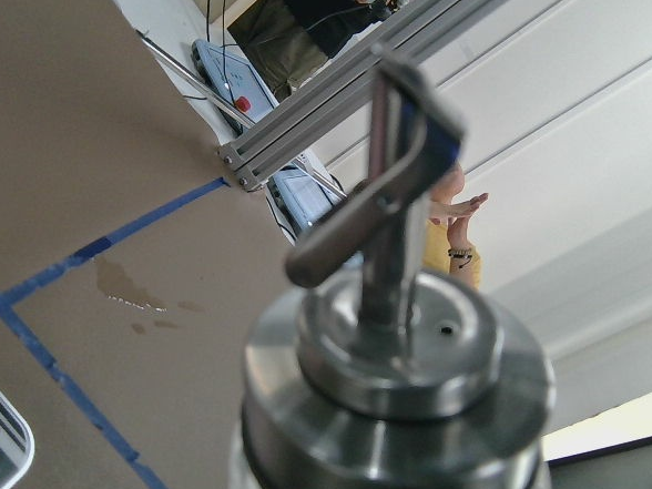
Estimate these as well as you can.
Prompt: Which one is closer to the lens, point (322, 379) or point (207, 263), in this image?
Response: point (322, 379)

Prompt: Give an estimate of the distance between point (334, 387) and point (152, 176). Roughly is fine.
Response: 0.46 meters

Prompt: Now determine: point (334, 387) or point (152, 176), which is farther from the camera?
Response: point (152, 176)

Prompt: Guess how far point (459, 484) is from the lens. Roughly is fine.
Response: 0.12 meters

